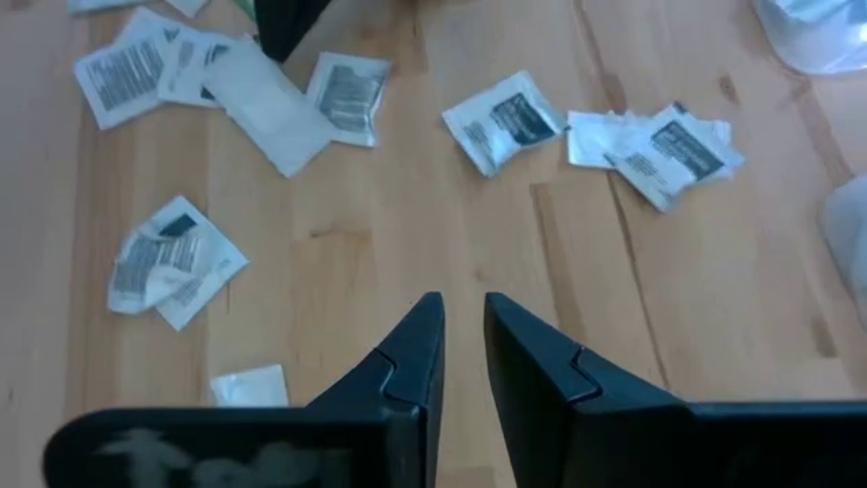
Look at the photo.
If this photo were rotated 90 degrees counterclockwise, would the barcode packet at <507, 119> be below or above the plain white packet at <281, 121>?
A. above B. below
A.
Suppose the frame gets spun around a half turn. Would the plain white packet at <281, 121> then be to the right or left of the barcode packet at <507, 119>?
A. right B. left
A.
